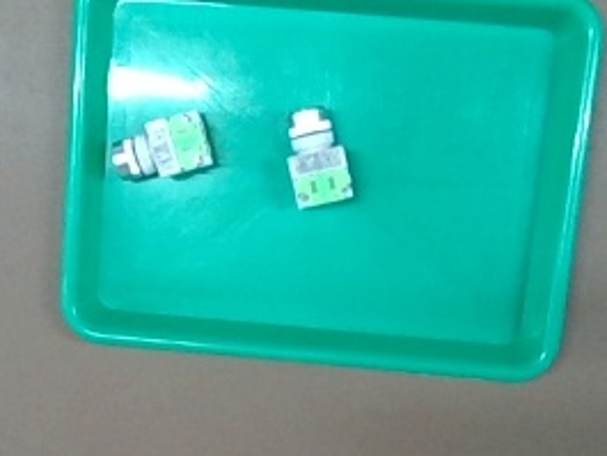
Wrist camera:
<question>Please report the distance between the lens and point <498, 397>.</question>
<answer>~62.7 centimeters</answer>
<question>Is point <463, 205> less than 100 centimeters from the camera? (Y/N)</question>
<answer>Y</answer>
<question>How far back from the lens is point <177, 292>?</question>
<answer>~61.9 centimeters</answer>
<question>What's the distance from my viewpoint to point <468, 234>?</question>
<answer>~61.6 centimeters</answer>
